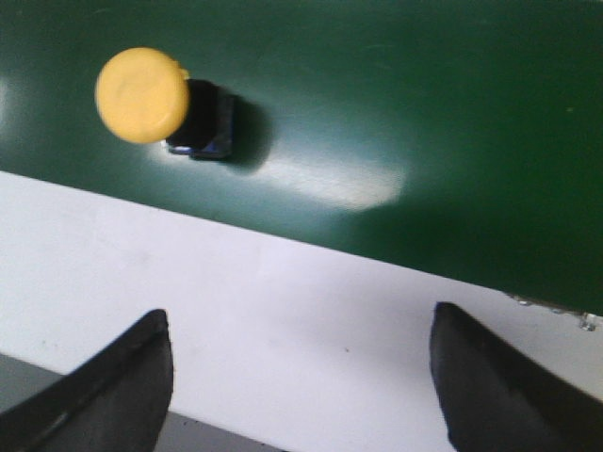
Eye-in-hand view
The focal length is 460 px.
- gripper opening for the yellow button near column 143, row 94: 4 cm
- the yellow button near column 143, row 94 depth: 18 cm
